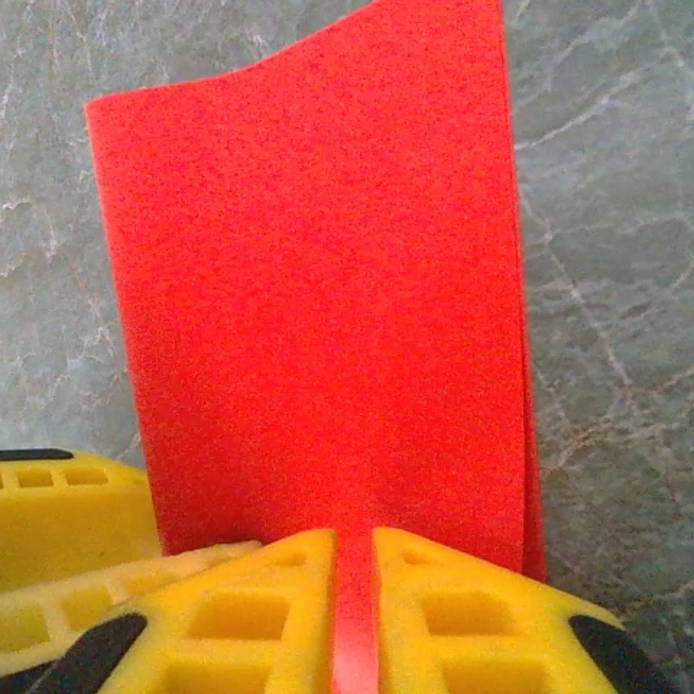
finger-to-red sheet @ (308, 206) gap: 6.1 centimetres
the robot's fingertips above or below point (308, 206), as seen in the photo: below
